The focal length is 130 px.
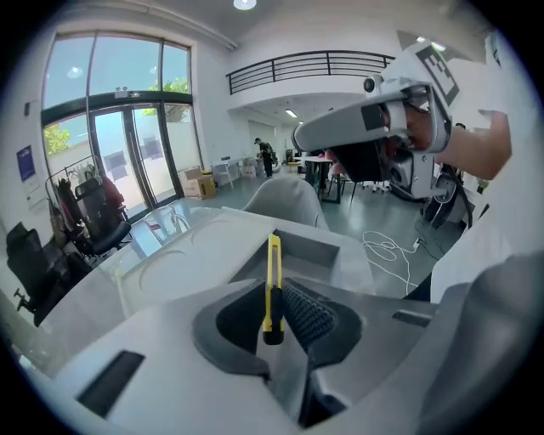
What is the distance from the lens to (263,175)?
447.4 cm

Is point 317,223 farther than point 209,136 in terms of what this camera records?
No

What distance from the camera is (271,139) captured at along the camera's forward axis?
19.171 ft

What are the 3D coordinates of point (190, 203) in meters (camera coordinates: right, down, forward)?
(-1.761, -0.296, 2.509)

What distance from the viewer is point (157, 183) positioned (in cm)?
231.0

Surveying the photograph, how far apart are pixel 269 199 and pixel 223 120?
4236 millimetres

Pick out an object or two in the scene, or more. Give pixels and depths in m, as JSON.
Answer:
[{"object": "open grey box", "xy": [310, 249], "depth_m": 0.216}]

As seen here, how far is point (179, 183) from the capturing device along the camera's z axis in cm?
278.9

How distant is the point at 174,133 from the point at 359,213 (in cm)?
422.2

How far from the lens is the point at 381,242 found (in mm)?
1130

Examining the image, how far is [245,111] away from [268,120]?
151.9 cm

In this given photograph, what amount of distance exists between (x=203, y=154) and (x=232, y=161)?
909 millimetres

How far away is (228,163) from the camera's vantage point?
9.782 feet

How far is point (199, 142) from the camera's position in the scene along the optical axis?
2.979m

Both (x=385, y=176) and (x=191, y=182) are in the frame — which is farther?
(x=191, y=182)

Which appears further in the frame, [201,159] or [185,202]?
[201,159]

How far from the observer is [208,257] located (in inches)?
6.55

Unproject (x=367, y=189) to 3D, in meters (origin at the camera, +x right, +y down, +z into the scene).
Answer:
(2.253, -0.645, 2.598)
